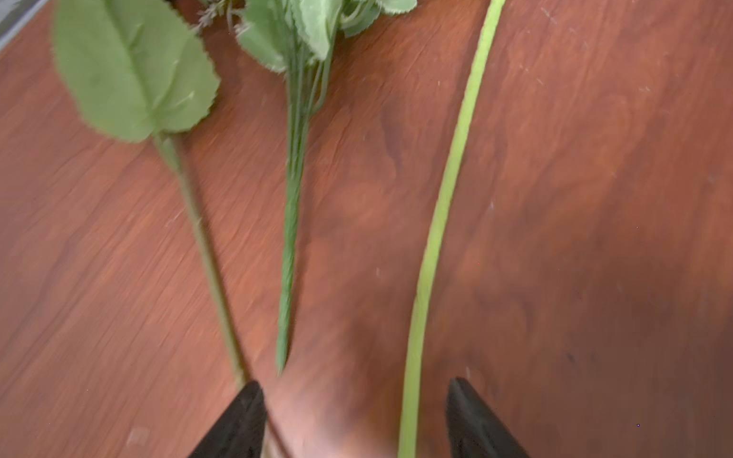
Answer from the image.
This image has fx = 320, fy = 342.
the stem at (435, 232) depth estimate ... 15.3 centimeters
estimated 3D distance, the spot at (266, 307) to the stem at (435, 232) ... 8.7 centimeters
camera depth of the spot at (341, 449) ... 13.8 centimeters
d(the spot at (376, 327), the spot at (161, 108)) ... 15.4 centimeters
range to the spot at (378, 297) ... 15.1 centimeters
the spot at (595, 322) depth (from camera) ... 14.1 centimeters
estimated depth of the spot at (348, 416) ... 14.1 centimeters
